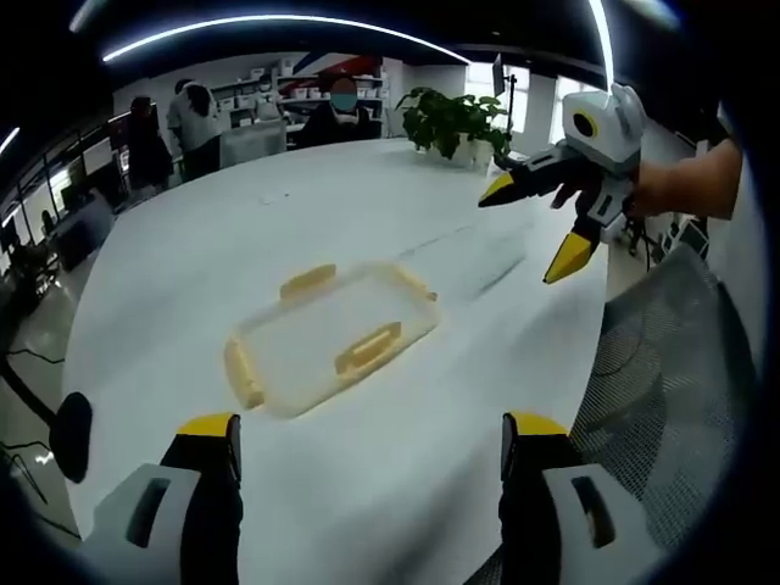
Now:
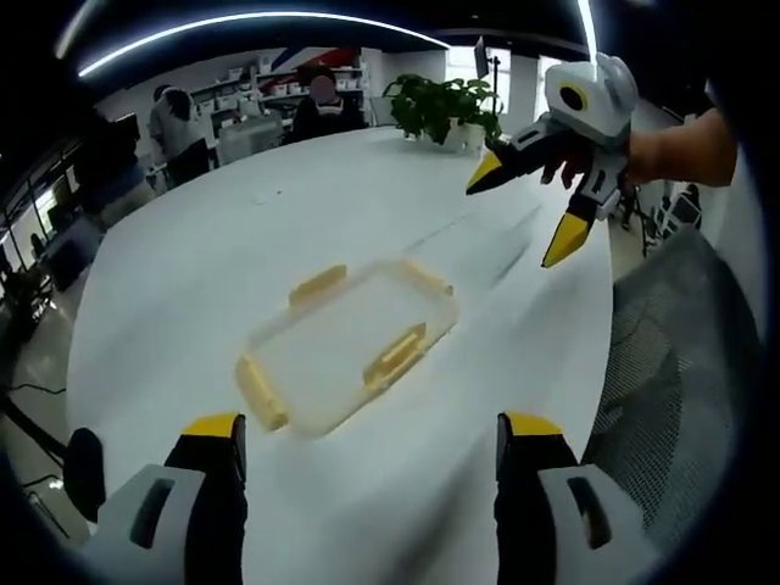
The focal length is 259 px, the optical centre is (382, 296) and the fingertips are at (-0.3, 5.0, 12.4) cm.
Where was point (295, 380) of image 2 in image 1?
[276, 364]
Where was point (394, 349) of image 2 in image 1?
[366, 343]
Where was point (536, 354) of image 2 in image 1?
[515, 363]
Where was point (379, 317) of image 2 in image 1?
[361, 315]
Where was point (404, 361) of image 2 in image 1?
[377, 356]
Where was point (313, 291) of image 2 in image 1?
[302, 286]
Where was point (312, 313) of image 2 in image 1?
[301, 307]
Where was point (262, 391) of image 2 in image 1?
[245, 372]
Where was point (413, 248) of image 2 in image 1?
[405, 255]
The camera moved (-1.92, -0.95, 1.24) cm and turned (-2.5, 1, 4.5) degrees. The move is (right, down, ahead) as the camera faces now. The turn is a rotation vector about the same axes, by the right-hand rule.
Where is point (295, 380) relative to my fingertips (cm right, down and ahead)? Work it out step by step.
Match in image 1: (276, 364)
Lens distortion: too large to triangulate
Depth by eye ≈ 18.4 cm
Right of the camera ≈ -6.7 cm
Down from the camera ≈ 6.4 cm
Offset = (right, down, depth) - fingertips = (-6.7, 6.4, 18.4) - (-0.3, 5.0, 12.4) = (-6.4, 1.4, 6.0) cm
Would closing now pinch that exact spot? no
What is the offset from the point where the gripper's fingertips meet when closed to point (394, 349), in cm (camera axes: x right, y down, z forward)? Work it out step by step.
Match in image 1: (366, 343)
Lens distortion: small
With the camera's turn undone = (366, 343) rotated by (2.5, -1, -4.5) degrees = (365, 333)
Parallax in x = 365 - 394 = -29 px
Pixels from centre = 365 - 382 = -17 px
Depth = (focal length * move right - pixels from centre * move ahead) / parallax = (259 * (-1.92) - (-17) * 1.24) / (-29) = (-497.28 - (-21.08)) / (-29) = -476.2 / (-29) = 16.4 cm
Right of the camera = (x - centre x) * depth / focal length = (394 - 382) * 16.4 / 259 = 0.8 cm
Down from the camera = (y - centre y) * depth / focal length = (349 - 296) * 16.4 / 259 = 3.4 cm
Offset = (right, down, depth) - fingertips = (0.8, 3.4, 16.4) - (-0.3, 5.0, 12.4) = (1.1, -1.6, 4.0) cm
Would closing now pinch that exact spot? no
